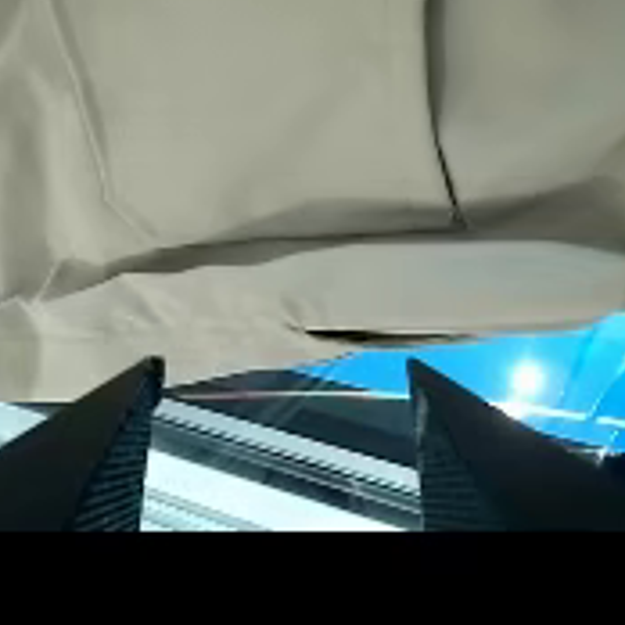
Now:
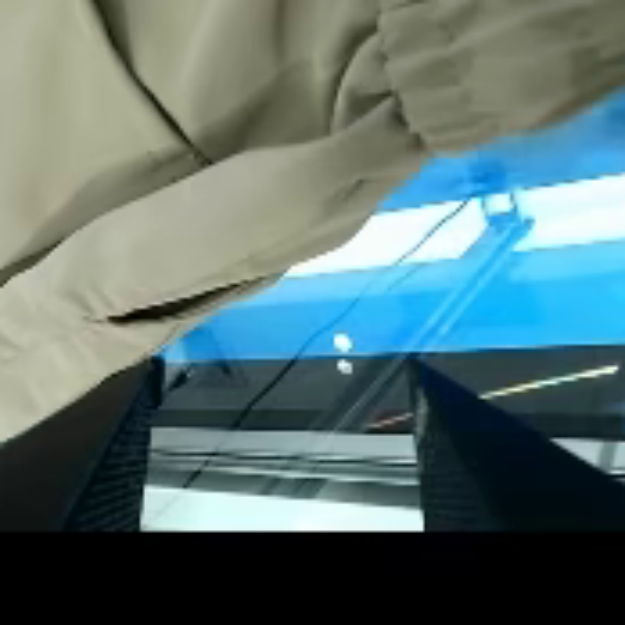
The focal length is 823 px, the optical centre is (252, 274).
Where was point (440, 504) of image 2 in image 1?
on the gripper
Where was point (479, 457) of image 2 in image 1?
on the gripper
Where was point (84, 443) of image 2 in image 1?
on the gripper
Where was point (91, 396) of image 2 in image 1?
on the gripper
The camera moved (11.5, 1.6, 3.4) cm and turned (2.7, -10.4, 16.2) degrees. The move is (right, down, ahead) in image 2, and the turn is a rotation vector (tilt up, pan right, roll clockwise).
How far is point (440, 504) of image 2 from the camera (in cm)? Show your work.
Same point in image 1: it moves with the camera, so can't triangulate
Depth ≈ 14.7 cm
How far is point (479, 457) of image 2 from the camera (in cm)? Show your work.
Same point in image 1: it moves with the camera, so can't triangulate
Depth ≈ 12.9 cm
